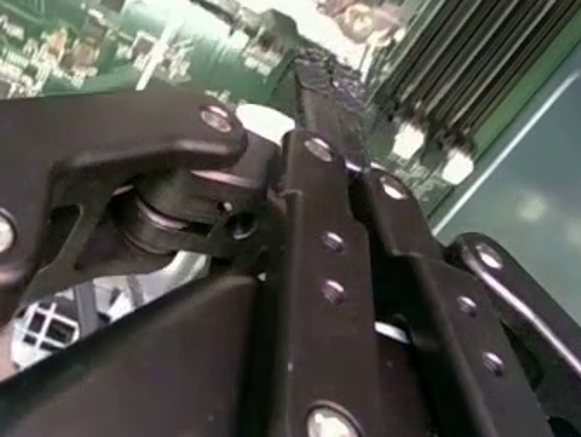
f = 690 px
- distance camera to pixel (196, 80): 9.1 inches.
- d(pixel (118, 365), pixel (250, 118)): 3.2 inches.
- viewer distance to pixel (458, 14): 8.5 inches.
